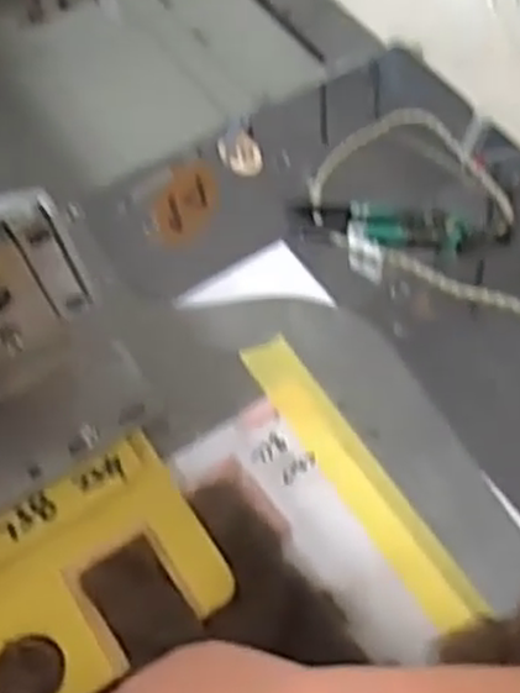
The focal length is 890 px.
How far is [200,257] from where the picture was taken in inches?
20.21

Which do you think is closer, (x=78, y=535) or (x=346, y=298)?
(x=78, y=535)

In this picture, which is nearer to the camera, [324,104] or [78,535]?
[78,535]

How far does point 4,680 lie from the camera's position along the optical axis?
38.2 centimetres

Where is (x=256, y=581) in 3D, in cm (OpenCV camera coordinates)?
(-0.1, 10.2, 38.9)

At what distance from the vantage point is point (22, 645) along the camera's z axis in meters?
0.386

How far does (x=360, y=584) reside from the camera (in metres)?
0.392

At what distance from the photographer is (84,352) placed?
453mm

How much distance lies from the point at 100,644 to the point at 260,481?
9.9 cm

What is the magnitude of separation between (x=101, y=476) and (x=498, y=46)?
39.4cm

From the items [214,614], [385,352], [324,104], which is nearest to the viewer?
[214,614]

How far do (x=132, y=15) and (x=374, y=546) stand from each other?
40.4 centimetres

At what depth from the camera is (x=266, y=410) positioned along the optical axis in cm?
44.5

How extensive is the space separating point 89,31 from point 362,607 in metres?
0.416

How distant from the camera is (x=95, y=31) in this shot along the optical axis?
1.965 ft

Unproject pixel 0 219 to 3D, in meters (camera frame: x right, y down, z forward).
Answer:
(-0.107, -0.053, 0.383)

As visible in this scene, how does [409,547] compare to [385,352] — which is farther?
[385,352]

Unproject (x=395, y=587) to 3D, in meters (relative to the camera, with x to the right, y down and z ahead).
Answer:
(0.060, 0.105, 0.387)

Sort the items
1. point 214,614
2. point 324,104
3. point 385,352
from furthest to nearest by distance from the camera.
point 324,104 → point 385,352 → point 214,614

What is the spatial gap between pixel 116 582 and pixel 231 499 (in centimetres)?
6.1

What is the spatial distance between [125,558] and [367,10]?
42.1 cm

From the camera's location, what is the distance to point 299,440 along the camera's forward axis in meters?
0.434

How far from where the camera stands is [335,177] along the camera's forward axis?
516 mm
